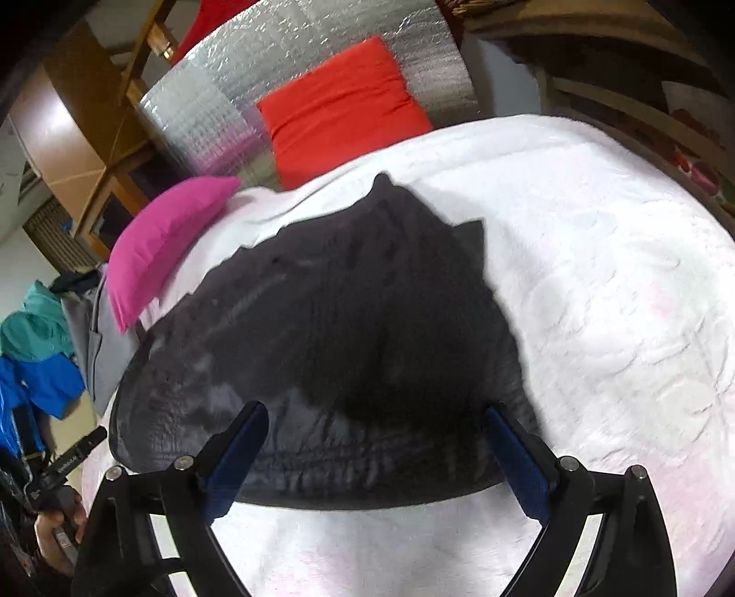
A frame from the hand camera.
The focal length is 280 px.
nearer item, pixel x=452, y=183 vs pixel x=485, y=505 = pixel x=485, y=505
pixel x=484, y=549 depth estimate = 100 mm
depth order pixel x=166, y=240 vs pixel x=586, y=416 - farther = pixel x=166, y=240
